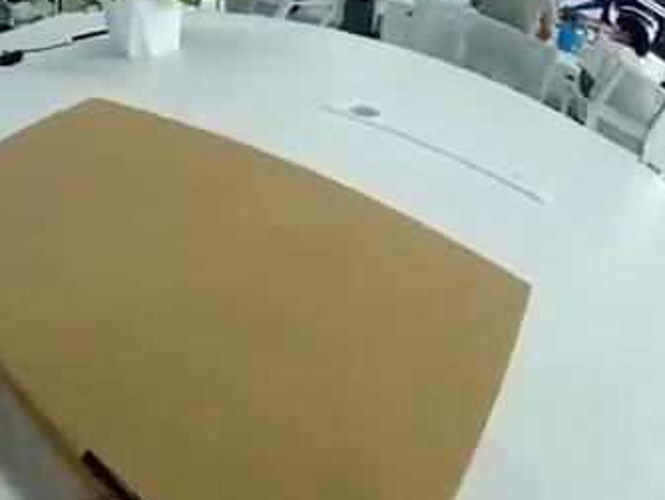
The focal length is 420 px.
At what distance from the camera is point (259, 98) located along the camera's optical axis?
52.8cm

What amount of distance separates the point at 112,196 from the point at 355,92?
511 millimetres

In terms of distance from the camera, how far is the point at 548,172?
0.54m

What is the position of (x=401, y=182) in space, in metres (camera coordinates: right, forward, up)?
(0.069, 0.409, 0.068)

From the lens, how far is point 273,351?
0.387ft

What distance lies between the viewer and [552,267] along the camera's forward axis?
1.169ft

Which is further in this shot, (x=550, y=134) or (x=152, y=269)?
(x=550, y=134)

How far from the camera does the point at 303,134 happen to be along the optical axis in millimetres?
455

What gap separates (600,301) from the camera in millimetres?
338

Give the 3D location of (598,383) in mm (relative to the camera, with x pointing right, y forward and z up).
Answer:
(207, 261, -86)

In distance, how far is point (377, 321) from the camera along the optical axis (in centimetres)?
13.3

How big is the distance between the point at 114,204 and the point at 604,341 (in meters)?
0.36

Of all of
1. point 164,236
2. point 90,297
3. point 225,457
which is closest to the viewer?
point 225,457

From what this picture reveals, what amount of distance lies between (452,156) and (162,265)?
42.6 centimetres

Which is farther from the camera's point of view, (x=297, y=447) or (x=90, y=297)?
(x=90, y=297)

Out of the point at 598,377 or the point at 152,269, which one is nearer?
the point at 152,269

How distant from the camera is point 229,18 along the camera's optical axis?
103.3 centimetres

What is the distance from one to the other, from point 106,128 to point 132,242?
0.11 m

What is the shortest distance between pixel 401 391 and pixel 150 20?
777 mm

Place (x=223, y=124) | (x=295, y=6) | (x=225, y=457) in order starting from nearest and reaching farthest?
(x=225, y=457) < (x=223, y=124) < (x=295, y=6)

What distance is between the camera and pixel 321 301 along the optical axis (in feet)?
0.45

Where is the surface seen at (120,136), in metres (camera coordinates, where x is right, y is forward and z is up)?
(-0.113, 0.208, 0.068)

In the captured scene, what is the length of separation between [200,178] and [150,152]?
0.04 meters
